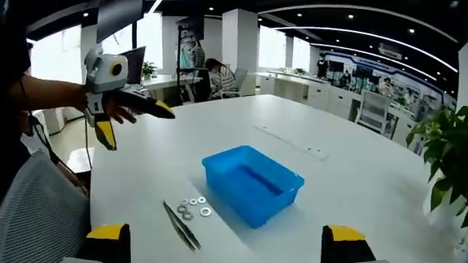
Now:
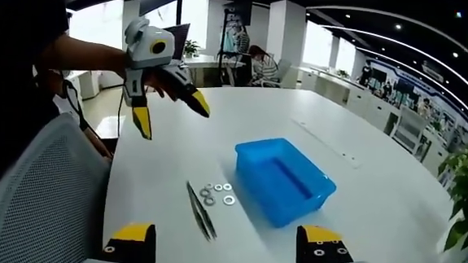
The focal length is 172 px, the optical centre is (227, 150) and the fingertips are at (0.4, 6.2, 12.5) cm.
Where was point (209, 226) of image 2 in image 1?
[192, 238]
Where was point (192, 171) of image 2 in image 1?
[166, 191]
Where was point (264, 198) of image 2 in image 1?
[237, 203]
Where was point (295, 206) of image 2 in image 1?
[267, 205]
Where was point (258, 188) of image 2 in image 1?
[230, 195]
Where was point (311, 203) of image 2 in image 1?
[283, 199]
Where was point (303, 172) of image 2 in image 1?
[270, 173]
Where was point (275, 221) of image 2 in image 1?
[251, 223]
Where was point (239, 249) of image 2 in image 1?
[223, 254]
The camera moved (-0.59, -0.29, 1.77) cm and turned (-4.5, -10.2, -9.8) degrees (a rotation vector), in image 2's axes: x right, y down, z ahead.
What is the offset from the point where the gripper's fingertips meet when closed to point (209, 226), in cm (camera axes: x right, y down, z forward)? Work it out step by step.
Same point in image 1: (192, 238)
Lens distortion: too large to triangulate
Depth ≈ 23.3 cm
Right of the camera ≈ -2.6 cm
Down from the camera ≈ 11.1 cm
From the fingertips = (right, down, depth) - fingertips = (-2.6, 11.1, 23.3) - (0.4, 6.2, 12.5) = (-3.0, 4.9, 10.8) cm
Between the fingers? no
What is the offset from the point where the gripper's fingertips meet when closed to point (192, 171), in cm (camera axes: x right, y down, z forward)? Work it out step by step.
Same point in image 1: (166, 191)
Lens distortion: small
With the camera's turn undone = (166, 191) rotated by (4.5, 10.2, 9.8) degrees = (195, 168)
Parallax in x = 195 - 192 = 3 px, too small to triangulate
Depth ≈ 32.9 cm
Right of the camera = (x - centre x) × depth / focal length = (192 - 227) × 32.9 / 172 = -6.7 cm
Down from the camera = (y - centre y) × depth / focal length = (171 - 150) × 32.9 / 172 = 4.0 cm
From the fingertips = (right, down, depth) - fingertips = (-6.7, 4.0, 32.9) - (0.4, 6.2, 12.5) = (-7.1, -2.2, 20.4) cm
Between the fingers? no
